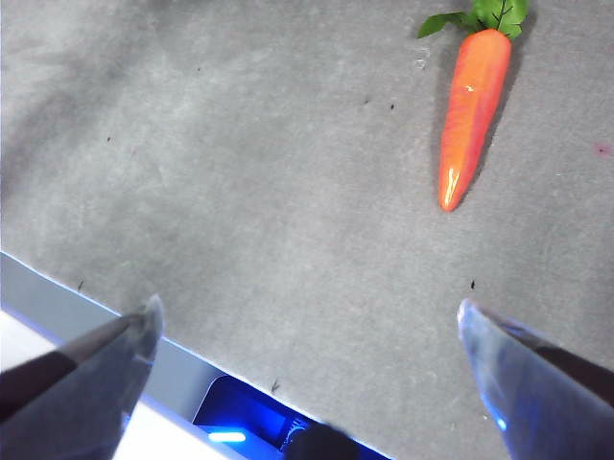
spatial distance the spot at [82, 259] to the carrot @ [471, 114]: 368 mm
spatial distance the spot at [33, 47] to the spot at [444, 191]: 551 mm
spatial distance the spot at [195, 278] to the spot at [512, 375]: 308 mm
